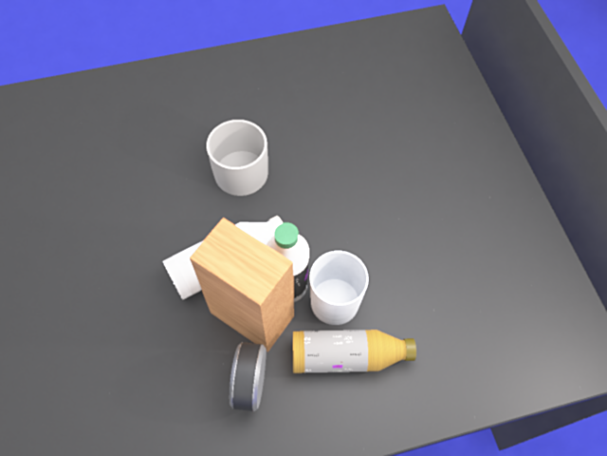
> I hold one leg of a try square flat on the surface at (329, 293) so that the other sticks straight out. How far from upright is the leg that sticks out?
About 0°
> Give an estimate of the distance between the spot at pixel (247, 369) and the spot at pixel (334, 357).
About 118 millimeters
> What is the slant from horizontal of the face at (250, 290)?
About 1°
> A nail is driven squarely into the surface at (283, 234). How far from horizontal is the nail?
About 90°
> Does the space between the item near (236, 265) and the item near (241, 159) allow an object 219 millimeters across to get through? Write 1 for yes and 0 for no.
0
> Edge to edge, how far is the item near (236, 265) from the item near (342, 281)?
About 26 millimeters
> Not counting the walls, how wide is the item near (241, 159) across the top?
About 85 millimeters
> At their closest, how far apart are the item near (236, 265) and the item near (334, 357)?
About 18 millimeters
